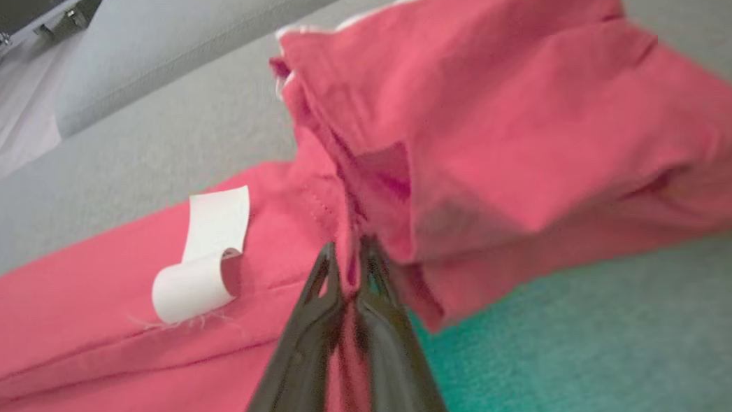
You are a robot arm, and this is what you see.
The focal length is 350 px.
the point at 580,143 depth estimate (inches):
4
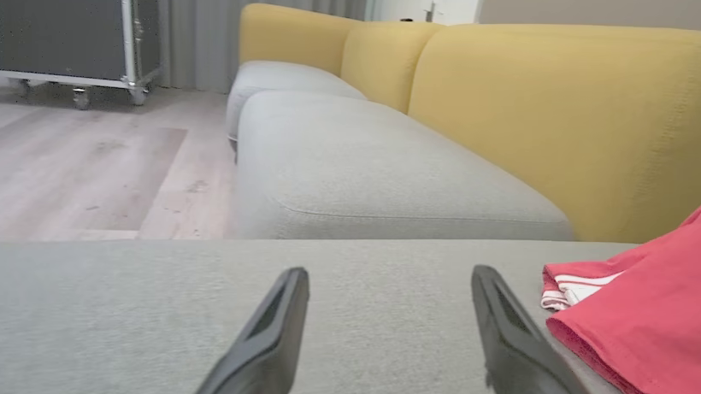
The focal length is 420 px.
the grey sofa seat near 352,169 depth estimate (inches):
27
